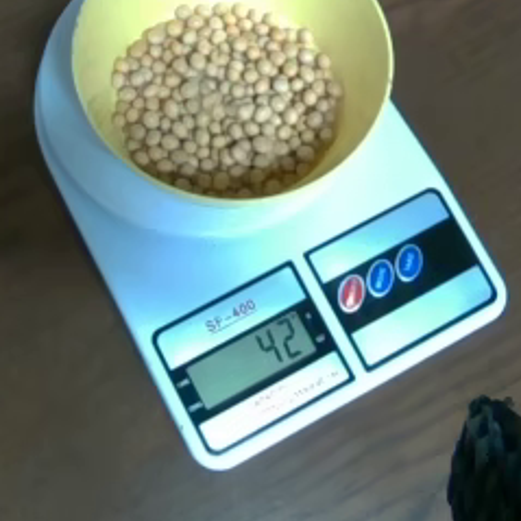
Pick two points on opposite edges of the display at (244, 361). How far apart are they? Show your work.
Actual size ≈ 5.0 cm
Opposite edges: (197, 387), (304, 330)
Apparent size = √((304 − 197)² + (387 − 330)²) = 121 px
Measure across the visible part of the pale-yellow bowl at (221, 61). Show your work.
Actual size ≈ 11.9 cm
Opposite edges: (73, 61), (391, 61)
Apparent size = 391 − 73 = 318 px
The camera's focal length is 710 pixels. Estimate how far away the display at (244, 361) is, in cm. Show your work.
Depth = focal length × actual size ÷ apparent size = 710 × 5.0 ÷ 121 = 29.3 cm
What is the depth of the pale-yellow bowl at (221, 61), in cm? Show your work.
Depth = focal length × actual size ÷ apparent size = 710 × 11.9 ÷ 318 = 26.6 cm
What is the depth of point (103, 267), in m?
0.30
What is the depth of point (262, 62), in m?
0.30
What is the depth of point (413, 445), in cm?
29.7
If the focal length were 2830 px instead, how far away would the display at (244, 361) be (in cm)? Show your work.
Depth = focal length × actual size ÷ apparent size = 2830 × 5.0 ÷ 121 = 116.9 cm
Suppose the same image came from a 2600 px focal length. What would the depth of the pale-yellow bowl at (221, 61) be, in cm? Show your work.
Depth = focal length × actual size ÷ apparent size = 2600 × 11.9 ÷ 318 = 97.3 cm
